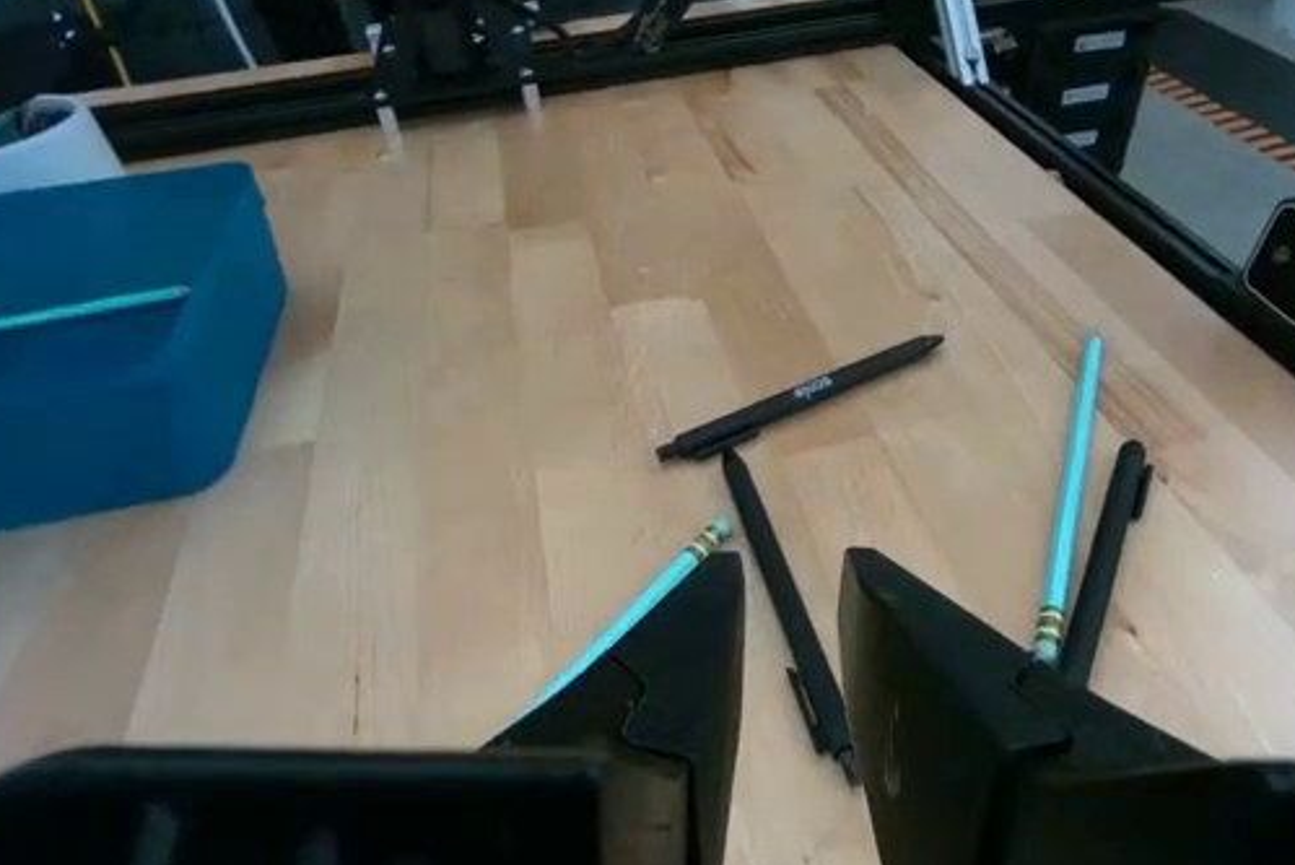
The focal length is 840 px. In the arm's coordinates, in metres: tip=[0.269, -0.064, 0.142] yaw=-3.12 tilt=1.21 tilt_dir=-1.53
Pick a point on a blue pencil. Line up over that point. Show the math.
Blue pencil: at (1070, 500)
Going straight down, the gripper lands: below the image
Gap right in the image ≈ 0.111 m
Gap up in the image ≈ 0.153 m
Image right, in the arm's axes = (cos(yaw), sin(yaw)) = (cos(-3.12), sin(-3.12)) = (-1.000, -0.022)
Image up, in the arm's axes = (-sin(yaw), cos(yaw)) = (0.022, -1.000)
Move = gap right × image right + gap up × image up = 0.111 × (-1.000, -0.022) + 0.153 × (0.022, -1.000) = (-0.108, -0.155) m
Goal = tip + move = (0.269, -0.064) + (-0.108, -0.155) = (0.161, -0.219) m
Distance to move = √((-0.108)² + (-0.155)²) = 0.189 m
Already lined up (within 0.02 m)? 0.189 ≥ 0.02, so no
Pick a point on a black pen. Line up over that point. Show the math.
Black pen: at (725, 432)
Going straight down, the gripper lands: below the image
Gap right in the image ≈ -0.017 m
Gap up in the image ≈ 0.197 m
Image right, in the arm's axes = (cos(yaw), sin(yaw)) = (cos(-3.12), sin(-3.12)) = (-1.000, -0.022)
Image up, in the arm's axes = (-sin(yaw), cos(yaw)) = (0.022, -1.000)
Move = gap right × image right + gap up × image up = -0.017 × (-1.000, -0.022) + 0.197 × (0.022, -1.000) = (0.021, -0.197) m
Goal = tip + move = (0.269, -0.064) + (0.021, -0.197) = (0.290, -0.261) m
Distance to move = √(0.021² + (-0.197)²) = 0.198 m
Already lined up (within 0.02 m)? 0.198 ≥ 0.02, so no
